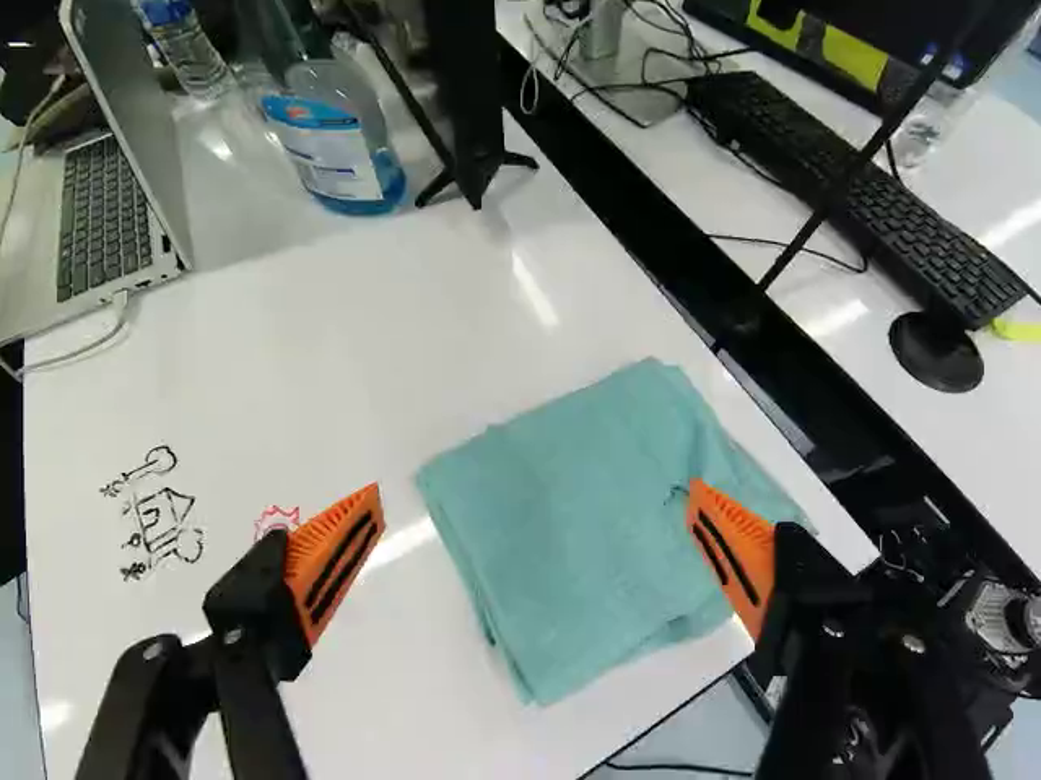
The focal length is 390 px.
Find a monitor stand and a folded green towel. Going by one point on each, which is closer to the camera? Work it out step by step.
Monitor stand: at (472, 122), depth ≈ 33.6 cm
Folded green towel: at (596, 514), depth ≈ 28.9 cm
Compare the depths: 28.9 < 33.6
Closer to the camera: folded green towel
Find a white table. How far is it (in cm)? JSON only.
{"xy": [342, 382], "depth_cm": 35.7}
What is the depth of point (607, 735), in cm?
25.2
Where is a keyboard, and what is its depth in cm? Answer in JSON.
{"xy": [864, 194], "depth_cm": 41.9}
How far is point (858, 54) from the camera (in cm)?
38.6
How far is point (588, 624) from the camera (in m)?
0.266
